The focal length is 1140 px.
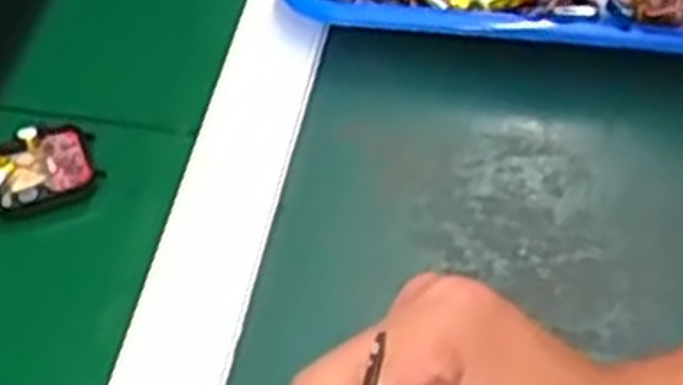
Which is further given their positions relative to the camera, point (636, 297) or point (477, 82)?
point (477, 82)

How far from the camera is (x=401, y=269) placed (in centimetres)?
45.0

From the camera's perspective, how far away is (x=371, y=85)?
19.81 inches

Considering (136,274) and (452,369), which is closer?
(452,369)

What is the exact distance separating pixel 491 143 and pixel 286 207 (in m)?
0.092

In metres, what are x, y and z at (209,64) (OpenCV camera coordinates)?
(-0.088, -0.086, 0.761)

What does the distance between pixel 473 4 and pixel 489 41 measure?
0.019 meters

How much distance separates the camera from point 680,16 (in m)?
0.472

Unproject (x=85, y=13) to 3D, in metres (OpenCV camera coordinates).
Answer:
(-0.165, -0.116, 0.735)

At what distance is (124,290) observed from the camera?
0.460 metres

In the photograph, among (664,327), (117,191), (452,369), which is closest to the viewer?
(452,369)

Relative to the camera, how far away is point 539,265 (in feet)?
1.468

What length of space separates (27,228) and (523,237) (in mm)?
202

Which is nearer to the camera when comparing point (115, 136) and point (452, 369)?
point (452, 369)

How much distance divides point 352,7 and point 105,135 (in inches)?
4.73

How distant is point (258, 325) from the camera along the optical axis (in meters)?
0.436

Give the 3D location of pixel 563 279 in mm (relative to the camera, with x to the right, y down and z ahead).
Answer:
(87, 34, 443)

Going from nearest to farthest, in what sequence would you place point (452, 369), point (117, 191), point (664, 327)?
1. point (452, 369)
2. point (664, 327)
3. point (117, 191)

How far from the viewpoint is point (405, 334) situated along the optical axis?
31.5cm

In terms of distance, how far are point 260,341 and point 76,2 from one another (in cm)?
37.3

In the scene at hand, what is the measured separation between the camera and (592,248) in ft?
1.480

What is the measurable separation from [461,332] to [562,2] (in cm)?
22.4

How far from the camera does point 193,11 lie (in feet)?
2.439
